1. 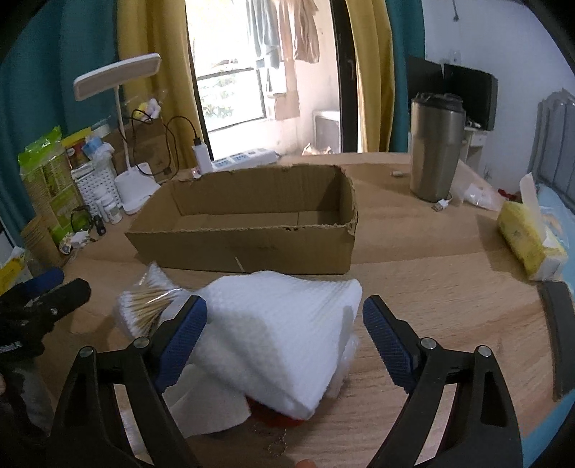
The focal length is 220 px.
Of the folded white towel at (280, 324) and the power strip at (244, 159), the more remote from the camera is the power strip.
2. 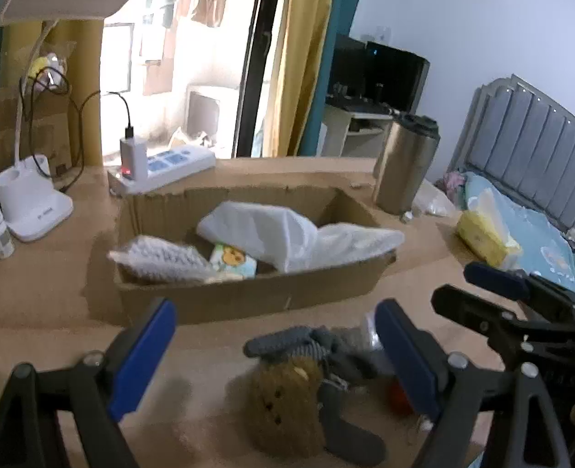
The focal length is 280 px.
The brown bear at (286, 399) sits 0.164 m from the camera.
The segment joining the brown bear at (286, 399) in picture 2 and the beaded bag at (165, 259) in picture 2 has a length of 0.138 m.
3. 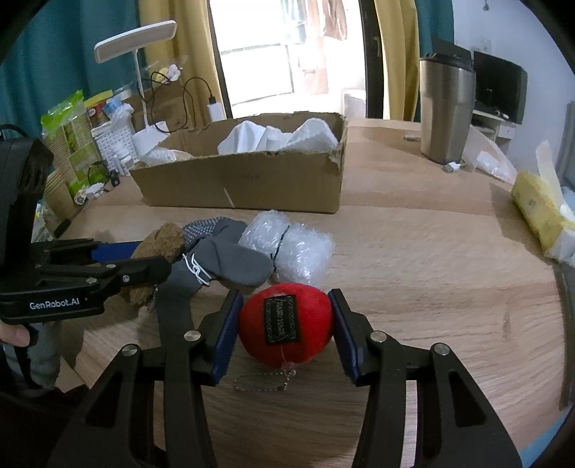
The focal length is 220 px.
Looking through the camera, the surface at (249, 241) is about 0.150 m away.
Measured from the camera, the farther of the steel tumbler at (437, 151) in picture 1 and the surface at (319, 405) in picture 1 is the steel tumbler at (437, 151) in picture 1.
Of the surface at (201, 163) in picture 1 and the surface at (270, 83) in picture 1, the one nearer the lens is the surface at (201, 163) in picture 1.
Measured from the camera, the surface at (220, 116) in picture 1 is 2.066 m away.
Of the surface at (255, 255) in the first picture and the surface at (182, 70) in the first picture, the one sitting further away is the surface at (182, 70) in the first picture.
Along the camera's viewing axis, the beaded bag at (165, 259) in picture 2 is 0.205 m out.
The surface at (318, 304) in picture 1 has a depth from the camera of 0.130 m.
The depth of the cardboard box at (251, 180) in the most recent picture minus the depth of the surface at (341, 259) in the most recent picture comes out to 0.028 m.
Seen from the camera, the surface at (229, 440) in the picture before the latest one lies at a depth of 0.162 m.
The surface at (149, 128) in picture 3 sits 0.416 m from the camera.
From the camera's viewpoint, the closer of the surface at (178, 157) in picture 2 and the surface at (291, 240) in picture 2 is the surface at (291, 240) in picture 2.
